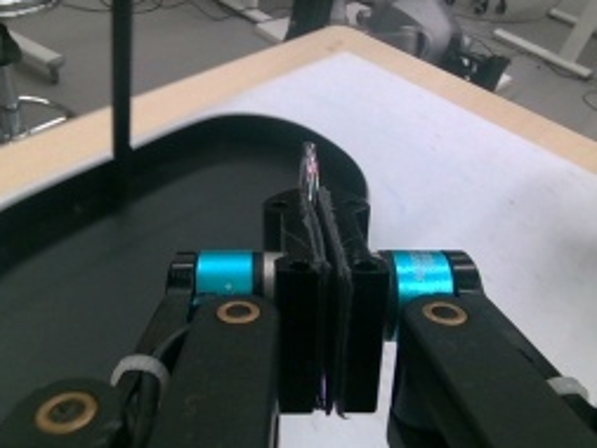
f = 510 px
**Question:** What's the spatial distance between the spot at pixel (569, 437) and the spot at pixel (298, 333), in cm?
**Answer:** 4.2

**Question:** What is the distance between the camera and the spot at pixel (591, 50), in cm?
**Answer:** 279.3

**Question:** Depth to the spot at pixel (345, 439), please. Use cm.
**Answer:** 26.4

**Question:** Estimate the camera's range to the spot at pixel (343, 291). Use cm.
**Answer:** 8.2

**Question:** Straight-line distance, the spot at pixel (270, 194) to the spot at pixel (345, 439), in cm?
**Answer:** 19.3

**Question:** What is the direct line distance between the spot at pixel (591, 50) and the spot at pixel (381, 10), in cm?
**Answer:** 144.0

